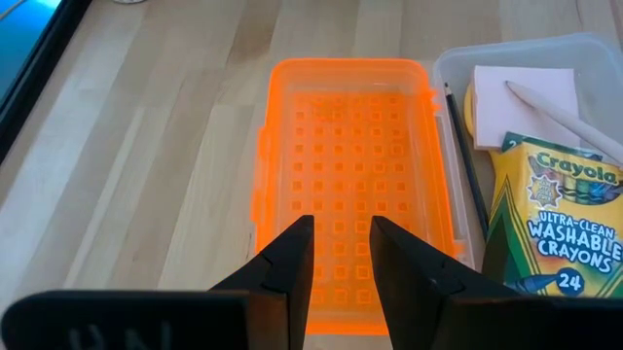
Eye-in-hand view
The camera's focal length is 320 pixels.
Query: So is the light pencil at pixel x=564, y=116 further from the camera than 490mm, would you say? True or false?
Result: false
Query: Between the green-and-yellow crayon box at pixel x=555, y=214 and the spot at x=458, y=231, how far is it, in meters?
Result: roughly 0.057m
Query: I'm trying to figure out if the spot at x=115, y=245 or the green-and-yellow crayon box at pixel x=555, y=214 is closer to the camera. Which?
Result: the green-and-yellow crayon box at pixel x=555, y=214
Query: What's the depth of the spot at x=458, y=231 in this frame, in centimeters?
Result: roughly 21.7cm
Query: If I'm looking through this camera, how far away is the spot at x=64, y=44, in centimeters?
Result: roughly 40.5cm
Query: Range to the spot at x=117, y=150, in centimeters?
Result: roughly 32.9cm
